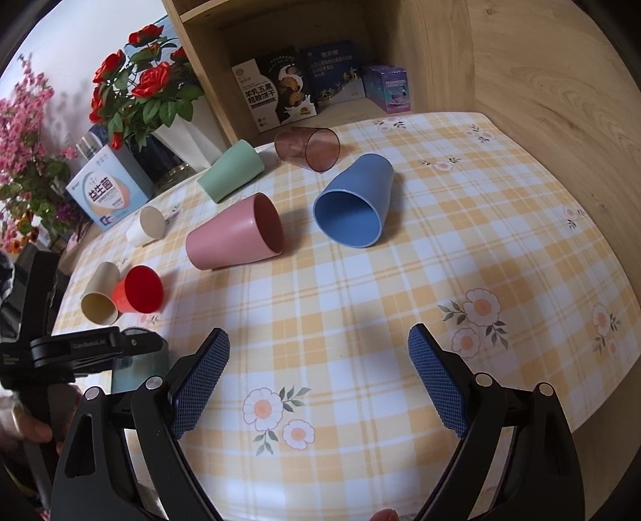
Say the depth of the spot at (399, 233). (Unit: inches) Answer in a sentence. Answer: The spot at (399, 233) sits 10.0 in from the camera.
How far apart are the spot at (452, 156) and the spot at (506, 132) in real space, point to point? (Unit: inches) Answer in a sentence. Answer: A straight line from the spot at (452, 156) to the spot at (506, 132) would be 7.6 in long.
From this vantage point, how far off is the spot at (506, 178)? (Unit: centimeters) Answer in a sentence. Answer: From the lens, the spot at (506, 178) is about 26.3 cm away.
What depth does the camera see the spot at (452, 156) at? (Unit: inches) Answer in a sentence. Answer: Measured from the camera, the spot at (452, 156) is 12.5 in away.
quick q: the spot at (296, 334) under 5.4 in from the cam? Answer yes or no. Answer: No.
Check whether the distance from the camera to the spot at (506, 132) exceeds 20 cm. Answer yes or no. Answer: Yes.
